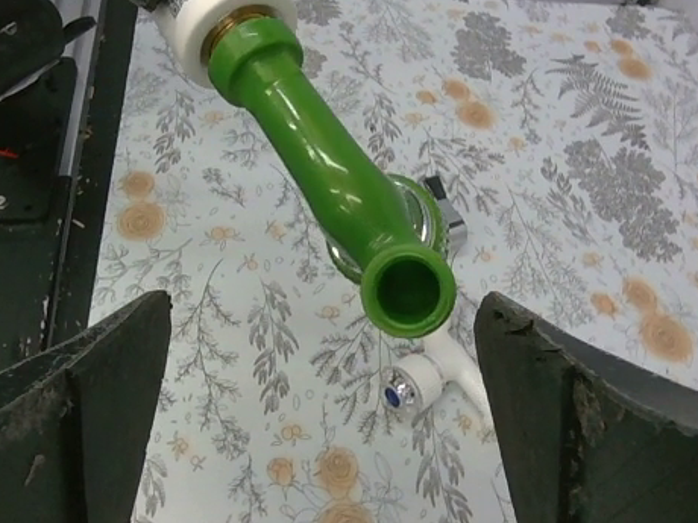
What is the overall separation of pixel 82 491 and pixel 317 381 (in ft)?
1.143

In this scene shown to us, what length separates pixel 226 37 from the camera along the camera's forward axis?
156 millimetres

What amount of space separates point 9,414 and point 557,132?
62.9 cm

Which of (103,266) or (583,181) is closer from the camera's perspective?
(103,266)

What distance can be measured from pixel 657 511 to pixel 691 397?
0.068 ft

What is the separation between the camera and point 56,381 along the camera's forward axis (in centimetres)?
9.0

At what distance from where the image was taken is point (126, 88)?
0.571 metres

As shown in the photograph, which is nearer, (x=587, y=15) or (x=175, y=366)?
(x=175, y=366)

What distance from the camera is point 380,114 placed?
0.603m

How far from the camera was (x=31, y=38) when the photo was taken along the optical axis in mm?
416

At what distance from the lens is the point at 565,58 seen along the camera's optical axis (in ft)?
2.302

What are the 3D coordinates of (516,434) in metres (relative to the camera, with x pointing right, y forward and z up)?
(0.034, 0.122, -0.035)

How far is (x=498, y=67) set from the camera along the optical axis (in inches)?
26.48

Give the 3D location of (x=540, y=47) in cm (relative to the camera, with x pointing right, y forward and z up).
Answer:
(23.0, 70.6, 25.6)

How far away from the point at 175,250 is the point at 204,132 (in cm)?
13.5

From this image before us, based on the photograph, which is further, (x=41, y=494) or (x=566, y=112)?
(x=566, y=112)

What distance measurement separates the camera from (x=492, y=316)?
137mm

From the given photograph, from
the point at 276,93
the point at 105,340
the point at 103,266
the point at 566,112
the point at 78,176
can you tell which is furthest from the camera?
the point at 566,112

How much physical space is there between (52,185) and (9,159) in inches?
1.81

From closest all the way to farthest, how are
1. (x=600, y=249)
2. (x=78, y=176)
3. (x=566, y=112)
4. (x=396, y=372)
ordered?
(x=396, y=372), (x=78, y=176), (x=600, y=249), (x=566, y=112)

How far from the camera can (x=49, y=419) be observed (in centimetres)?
8.5

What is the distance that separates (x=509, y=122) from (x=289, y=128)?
521 millimetres

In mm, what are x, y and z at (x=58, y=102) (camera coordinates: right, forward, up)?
(-270, 535, 148)
